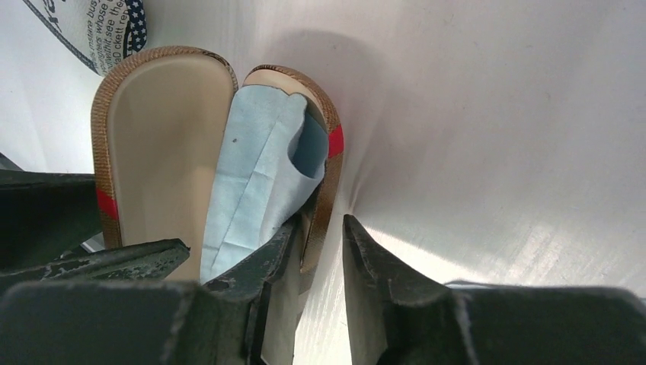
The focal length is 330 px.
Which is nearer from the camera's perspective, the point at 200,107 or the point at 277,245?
the point at 277,245

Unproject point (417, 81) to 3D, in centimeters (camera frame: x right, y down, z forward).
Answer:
(3.3, -3.6, 11.6)

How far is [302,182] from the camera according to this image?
0.119 metres

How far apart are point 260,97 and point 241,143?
20mm

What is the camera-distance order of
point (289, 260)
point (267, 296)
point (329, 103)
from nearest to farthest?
point (267, 296) → point (289, 260) → point (329, 103)

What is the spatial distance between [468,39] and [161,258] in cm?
13.4

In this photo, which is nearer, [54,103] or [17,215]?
[17,215]

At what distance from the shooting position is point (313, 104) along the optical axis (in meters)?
0.115

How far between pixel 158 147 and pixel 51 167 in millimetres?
296

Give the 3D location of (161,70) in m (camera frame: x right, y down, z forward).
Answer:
(-0.058, -0.040, 0.114)

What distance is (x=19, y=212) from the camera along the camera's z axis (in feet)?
0.401

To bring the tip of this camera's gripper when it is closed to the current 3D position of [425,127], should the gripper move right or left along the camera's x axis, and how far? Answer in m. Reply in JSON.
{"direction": "right", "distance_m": 0.039}

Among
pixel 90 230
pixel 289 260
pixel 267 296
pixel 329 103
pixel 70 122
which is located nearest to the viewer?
pixel 267 296

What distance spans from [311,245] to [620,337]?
10.8 cm

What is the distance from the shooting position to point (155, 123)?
0.401ft

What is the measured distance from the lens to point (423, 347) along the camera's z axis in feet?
0.131

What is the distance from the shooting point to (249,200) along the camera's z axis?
13.4 cm

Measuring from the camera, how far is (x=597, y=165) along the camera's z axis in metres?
0.098

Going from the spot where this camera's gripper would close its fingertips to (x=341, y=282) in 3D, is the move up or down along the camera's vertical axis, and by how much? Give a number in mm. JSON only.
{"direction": "down", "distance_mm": 36}

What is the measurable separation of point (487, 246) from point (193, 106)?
0.126 metres

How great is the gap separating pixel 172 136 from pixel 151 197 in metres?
0.027

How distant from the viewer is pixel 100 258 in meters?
0.110

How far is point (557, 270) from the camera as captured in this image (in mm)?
115

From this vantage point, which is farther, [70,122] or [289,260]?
[70,122]

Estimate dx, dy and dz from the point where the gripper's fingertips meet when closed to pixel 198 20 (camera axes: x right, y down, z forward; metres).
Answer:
(-0.060, -0.097, 0.009)

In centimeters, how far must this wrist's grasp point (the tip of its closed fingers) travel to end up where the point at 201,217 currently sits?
5.7

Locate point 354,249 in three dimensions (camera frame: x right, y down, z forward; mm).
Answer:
(9, 20, 100)
